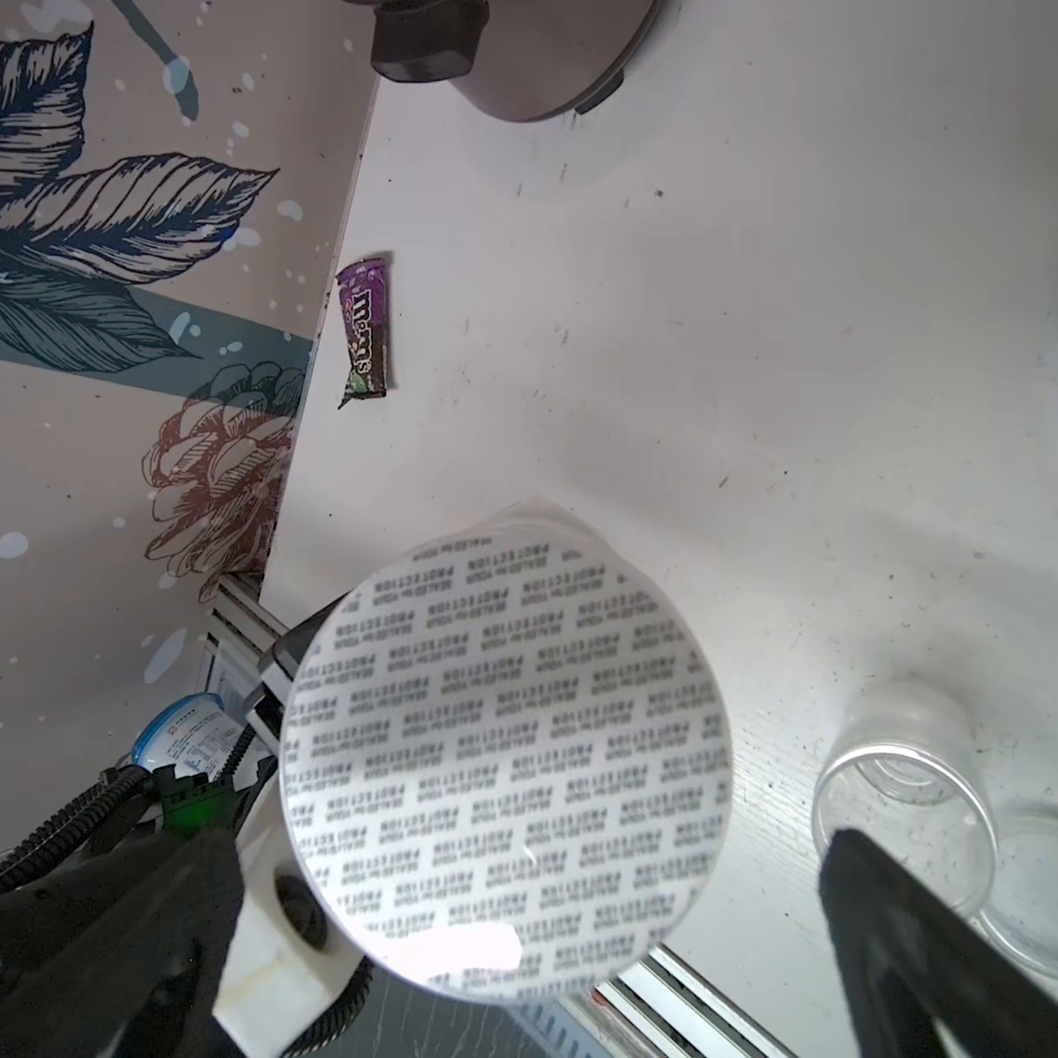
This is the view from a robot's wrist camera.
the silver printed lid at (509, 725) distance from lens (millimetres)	109
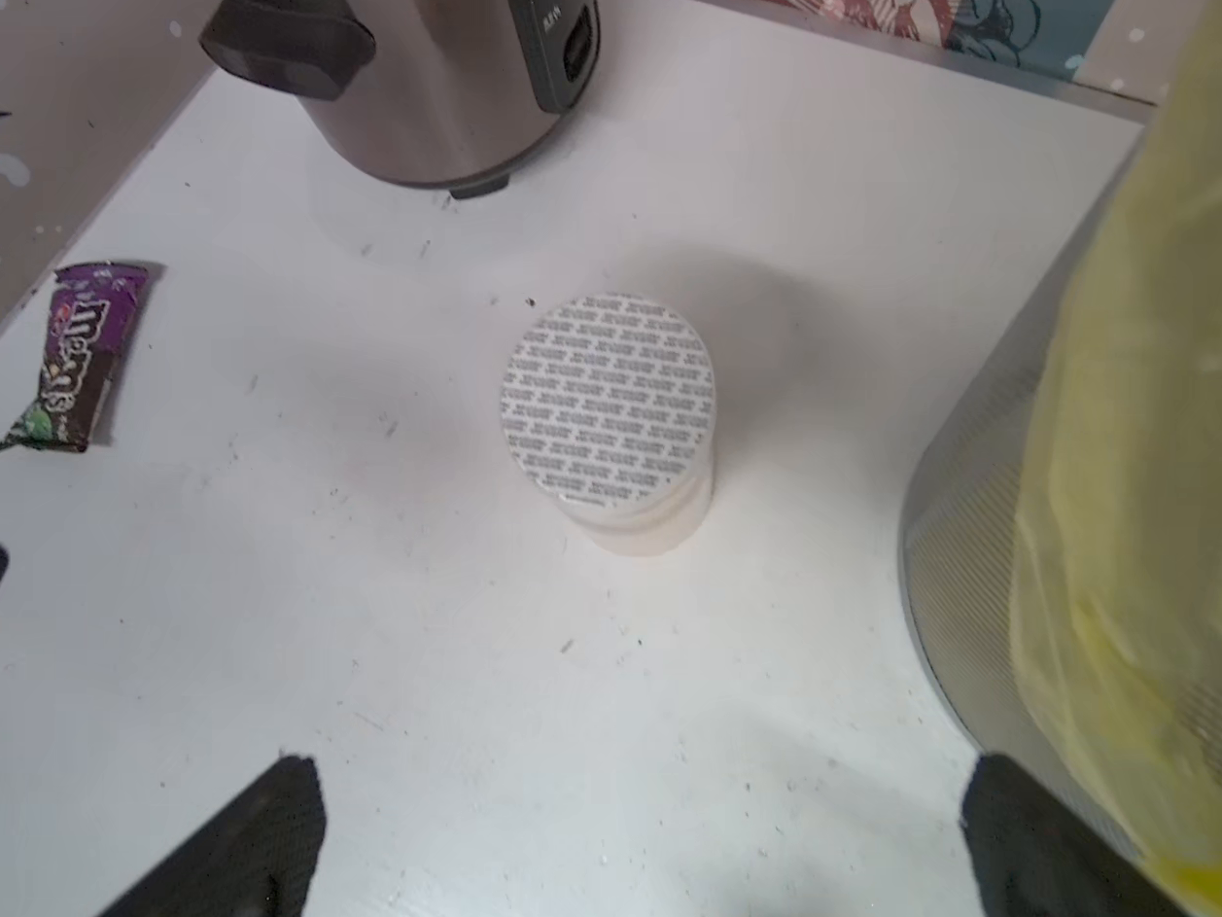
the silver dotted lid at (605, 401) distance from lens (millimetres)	249
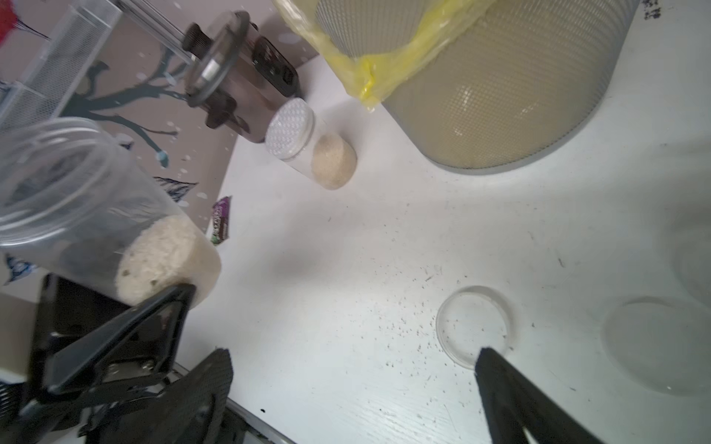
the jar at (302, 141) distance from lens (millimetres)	332
